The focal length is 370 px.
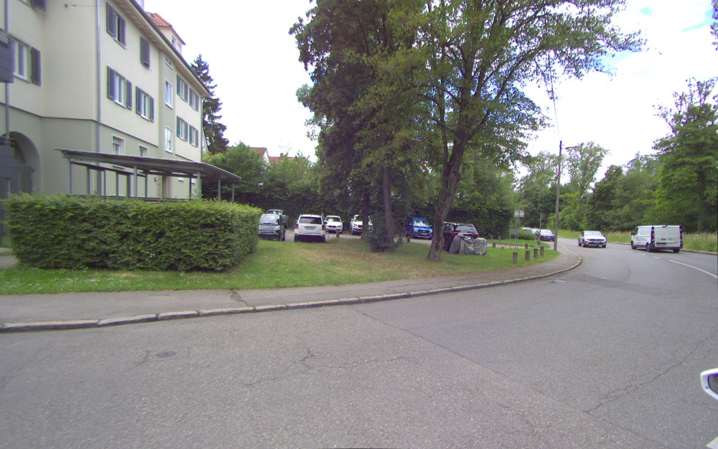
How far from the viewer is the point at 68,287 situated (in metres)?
6.95

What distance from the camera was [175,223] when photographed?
8.93 meters

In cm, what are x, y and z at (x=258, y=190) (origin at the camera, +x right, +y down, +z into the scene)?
(-992, -341, 3540)

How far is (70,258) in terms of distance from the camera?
28.7 feet

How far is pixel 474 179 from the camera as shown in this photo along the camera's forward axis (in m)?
37.8

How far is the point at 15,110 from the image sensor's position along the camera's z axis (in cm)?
1469

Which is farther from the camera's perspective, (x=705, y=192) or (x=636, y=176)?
(x=636, y=176)

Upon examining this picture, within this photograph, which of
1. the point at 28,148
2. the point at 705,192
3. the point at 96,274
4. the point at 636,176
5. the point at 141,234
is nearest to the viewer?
the point at 96,274

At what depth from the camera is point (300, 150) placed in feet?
114

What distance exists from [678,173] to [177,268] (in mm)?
46431

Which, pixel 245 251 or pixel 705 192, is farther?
pixel 705 192

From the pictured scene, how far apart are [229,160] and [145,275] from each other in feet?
93.5

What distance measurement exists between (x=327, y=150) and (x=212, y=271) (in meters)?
9.75

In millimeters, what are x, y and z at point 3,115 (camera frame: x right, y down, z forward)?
(-11471, -3431, 11802)

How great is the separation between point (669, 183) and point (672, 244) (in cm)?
1832

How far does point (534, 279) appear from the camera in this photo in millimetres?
12269

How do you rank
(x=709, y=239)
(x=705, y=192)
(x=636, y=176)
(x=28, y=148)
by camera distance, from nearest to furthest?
(x=28, y=148)
(x=709, y=239)
(x=705, y=192)
(x=636, y=176)

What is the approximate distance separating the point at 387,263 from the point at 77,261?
8.64m

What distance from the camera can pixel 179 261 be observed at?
30.1ft

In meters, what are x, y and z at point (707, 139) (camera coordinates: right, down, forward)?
(34.22, -8.32, 36.43)

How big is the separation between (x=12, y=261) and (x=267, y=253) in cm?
662

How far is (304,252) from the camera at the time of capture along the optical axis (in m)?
14.4

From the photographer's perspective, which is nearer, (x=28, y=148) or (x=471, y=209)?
(x=28, y=148)
